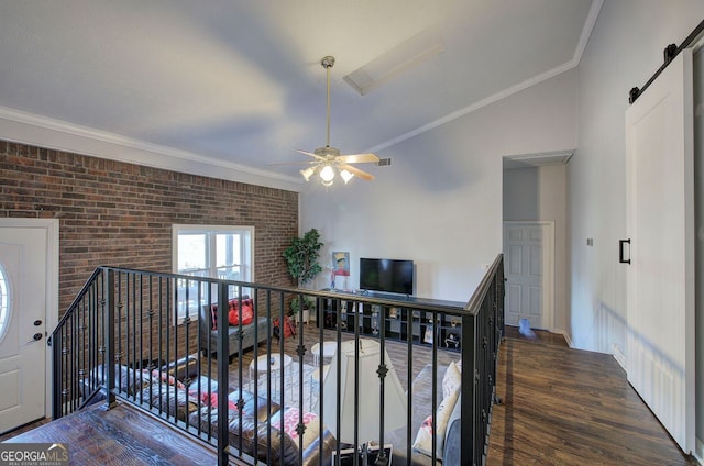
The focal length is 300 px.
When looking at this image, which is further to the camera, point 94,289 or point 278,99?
point 278,99

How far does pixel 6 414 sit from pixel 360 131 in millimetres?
5216

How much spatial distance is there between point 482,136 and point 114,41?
4.54 meters

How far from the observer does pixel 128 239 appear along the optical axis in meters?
3.78

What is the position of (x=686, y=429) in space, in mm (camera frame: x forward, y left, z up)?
(1438, -1619, -949)

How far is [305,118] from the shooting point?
3893 millimetres

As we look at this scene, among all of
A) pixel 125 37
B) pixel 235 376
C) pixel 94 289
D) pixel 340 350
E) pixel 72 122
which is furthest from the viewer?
pixel 235 376

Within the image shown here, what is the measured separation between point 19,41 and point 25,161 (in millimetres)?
1468

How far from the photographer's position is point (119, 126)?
3314mm

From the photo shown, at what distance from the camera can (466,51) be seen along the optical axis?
3.25 meters

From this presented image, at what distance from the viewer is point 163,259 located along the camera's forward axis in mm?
4156

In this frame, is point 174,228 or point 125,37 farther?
point 174,228

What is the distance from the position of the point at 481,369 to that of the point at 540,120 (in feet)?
14.4

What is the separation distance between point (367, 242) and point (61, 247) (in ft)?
13.9

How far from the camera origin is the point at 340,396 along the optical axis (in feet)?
4.38

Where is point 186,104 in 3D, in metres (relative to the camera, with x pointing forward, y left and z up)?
(3.08, 1.71, 1.33)

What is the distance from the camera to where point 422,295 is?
5.15 meters

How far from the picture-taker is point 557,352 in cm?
264

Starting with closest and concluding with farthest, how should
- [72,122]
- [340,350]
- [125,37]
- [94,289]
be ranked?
[340,350], [125,37], [94,289], [72,122]

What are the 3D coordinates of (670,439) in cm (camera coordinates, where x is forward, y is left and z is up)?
(156, -167, -108)

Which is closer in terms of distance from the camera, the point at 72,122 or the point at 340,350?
the point at 340,350

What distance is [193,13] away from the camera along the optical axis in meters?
2.08

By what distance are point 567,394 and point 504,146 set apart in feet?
11.8
